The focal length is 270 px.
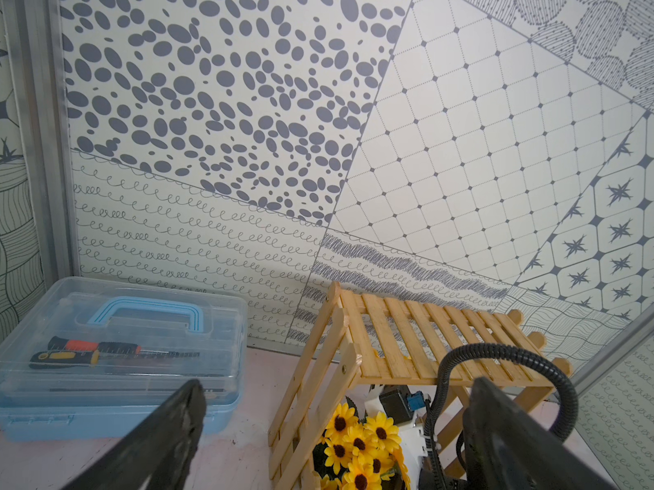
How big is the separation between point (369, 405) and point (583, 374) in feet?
2.59

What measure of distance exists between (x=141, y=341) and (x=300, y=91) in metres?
0.38

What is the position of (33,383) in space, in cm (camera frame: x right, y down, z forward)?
(-32.5, 14.4, 32.1)

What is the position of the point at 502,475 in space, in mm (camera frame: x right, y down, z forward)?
(51, 63, 79)

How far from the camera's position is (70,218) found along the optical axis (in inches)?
17.00

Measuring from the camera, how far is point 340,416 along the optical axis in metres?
0.31

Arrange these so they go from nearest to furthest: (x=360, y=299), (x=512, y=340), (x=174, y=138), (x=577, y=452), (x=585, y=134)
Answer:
(x=360, y=299), (x=512, y=340), (x=174, y=138), (x=585, y=134), (x=577, y=452)

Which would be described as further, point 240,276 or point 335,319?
point 240,276

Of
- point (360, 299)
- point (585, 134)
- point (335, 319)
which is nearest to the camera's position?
point (335, 319)

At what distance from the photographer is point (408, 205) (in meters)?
0.46

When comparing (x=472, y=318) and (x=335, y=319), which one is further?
(x=472, y=318)

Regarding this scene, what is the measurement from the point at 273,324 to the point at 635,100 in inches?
27.88

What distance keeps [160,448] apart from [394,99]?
0.42 m

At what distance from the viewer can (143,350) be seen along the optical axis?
0.38 metres

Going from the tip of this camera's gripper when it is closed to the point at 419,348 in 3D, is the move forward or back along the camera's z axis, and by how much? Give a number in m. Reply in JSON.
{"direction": "forward", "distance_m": 0.172}

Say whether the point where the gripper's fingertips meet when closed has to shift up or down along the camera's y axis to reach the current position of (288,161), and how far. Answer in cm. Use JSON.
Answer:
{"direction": "up", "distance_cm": 16.7}

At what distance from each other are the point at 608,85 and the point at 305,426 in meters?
0.61

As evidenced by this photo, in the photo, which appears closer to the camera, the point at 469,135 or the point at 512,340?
the point at 512,340

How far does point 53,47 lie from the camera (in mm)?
327

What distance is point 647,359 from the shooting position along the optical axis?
2.052ft

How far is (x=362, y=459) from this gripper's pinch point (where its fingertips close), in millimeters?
244

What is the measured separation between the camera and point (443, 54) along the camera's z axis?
35.8cm

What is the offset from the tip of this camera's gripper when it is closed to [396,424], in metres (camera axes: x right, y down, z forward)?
(0.069, 0.128, 0.193)

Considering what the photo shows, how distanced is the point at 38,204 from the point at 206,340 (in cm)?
29.1

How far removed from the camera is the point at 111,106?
370 mm

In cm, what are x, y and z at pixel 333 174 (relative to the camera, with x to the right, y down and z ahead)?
(1.1, -10.4, 43.0)

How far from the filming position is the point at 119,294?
39.7cm
